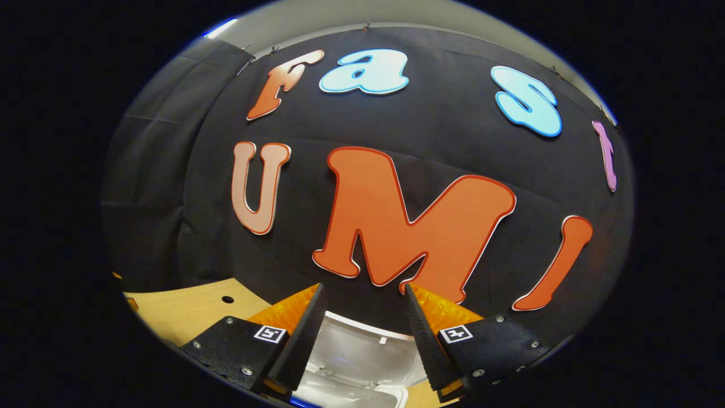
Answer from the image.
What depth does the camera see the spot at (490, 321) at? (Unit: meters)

Close to 0.059m.

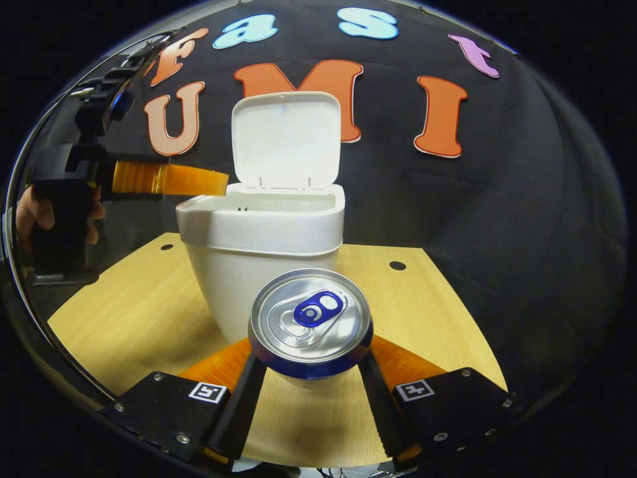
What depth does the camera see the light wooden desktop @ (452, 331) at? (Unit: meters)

Close to 0.346m.

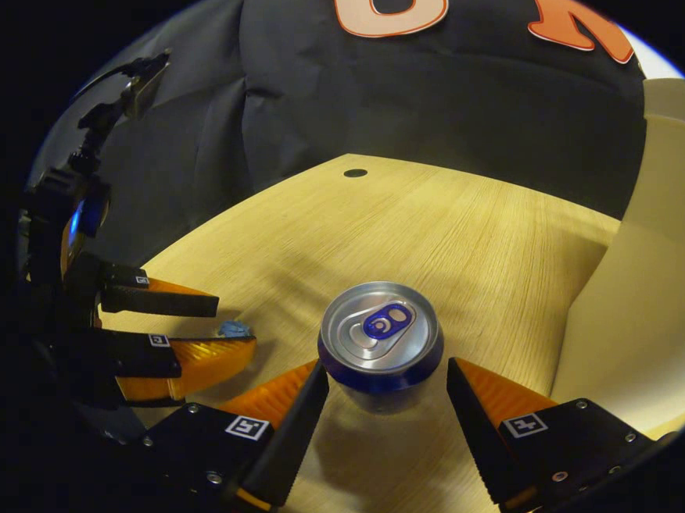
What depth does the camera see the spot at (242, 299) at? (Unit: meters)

Close to 0.267m.

